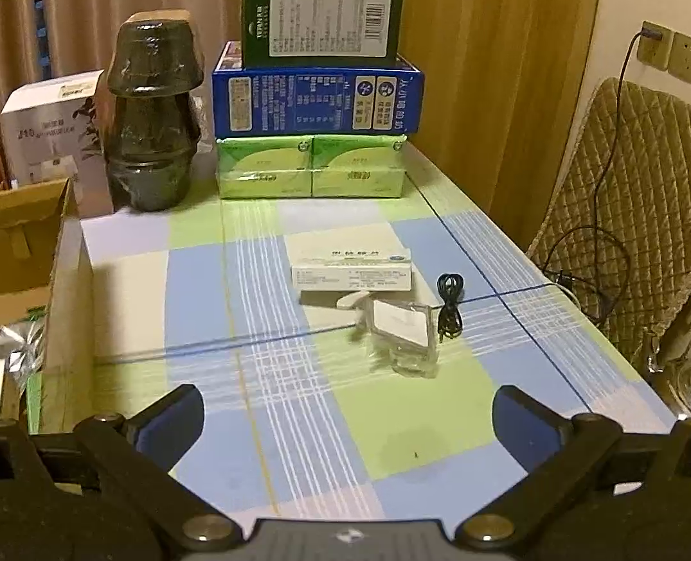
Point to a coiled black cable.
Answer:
(449, 303)

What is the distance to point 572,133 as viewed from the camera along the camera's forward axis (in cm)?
104.0

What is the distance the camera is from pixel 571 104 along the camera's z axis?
1.01 m

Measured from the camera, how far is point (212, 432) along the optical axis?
0.38m

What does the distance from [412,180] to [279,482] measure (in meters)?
0.55

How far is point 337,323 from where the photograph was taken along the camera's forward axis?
0.50 metres

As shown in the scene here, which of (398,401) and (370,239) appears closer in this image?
(398,401)

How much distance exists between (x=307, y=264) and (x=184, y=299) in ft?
0.47

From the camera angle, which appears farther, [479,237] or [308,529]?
[479,237]

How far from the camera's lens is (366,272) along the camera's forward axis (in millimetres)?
484

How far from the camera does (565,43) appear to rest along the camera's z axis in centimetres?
90.8

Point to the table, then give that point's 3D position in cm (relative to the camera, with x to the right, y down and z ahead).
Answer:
(423, 444), at (6.5, 13.8, 38.4)

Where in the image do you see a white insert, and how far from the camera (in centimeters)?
[402, 330], 44.6 centimeters

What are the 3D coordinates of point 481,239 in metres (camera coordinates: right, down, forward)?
(0.185, -0.055, 0.636)

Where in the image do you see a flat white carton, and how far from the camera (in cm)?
(354, 269), 48.5 cm

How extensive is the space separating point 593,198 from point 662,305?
28.4cm

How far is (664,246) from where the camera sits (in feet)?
2.54

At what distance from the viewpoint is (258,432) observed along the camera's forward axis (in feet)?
1.26

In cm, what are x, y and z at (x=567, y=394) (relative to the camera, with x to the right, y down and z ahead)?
(21.8, 11.3, 42.9)

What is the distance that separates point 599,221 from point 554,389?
0.64m

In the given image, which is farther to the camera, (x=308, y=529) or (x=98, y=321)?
(x=98, y=321)
